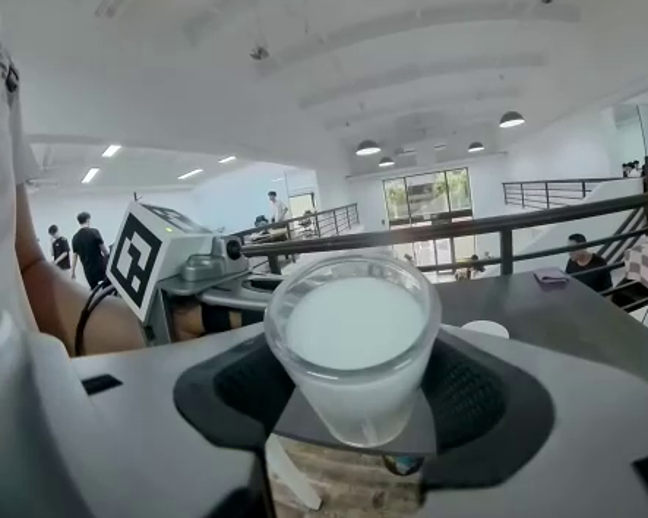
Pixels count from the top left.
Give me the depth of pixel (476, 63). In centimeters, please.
260.5 centimeters.
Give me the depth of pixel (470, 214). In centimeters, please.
670.0 centimeters.
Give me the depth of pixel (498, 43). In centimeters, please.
191.7 centimeters.
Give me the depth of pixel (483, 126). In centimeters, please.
490.4 centimeters.
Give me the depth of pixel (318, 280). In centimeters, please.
8.5 centimeters.
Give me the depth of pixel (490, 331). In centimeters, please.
58.8 centimeters.
